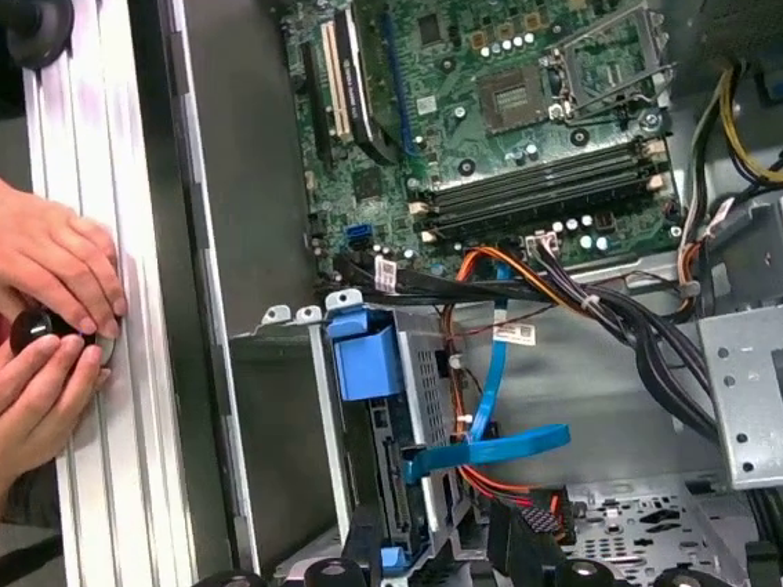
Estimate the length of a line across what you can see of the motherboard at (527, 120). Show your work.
True size ≈ 25.3 cm
Opposite edges: (302, 136), (663, 111)
Size in the image = √((663 − 302)² + (136 − 111)²) = 362 px
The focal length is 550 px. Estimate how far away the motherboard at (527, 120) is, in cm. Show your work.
Depth = focal length × true size / size in the image = 550 × 25.3 / 362 = 38.4 cm
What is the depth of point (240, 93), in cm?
33.0
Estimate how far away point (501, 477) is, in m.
0.38
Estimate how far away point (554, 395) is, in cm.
37.2
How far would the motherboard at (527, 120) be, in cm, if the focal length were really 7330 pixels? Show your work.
Depth = focal length × true size / size in the image = 7330 × 25.3 / 362 = 512.3 cm
